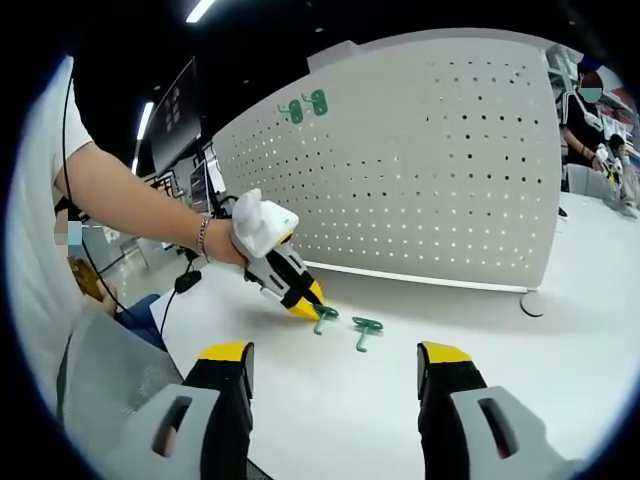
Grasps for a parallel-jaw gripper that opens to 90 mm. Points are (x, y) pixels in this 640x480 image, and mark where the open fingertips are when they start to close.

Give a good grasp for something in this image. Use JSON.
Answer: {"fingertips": [[347, 350], [378, 317]]}

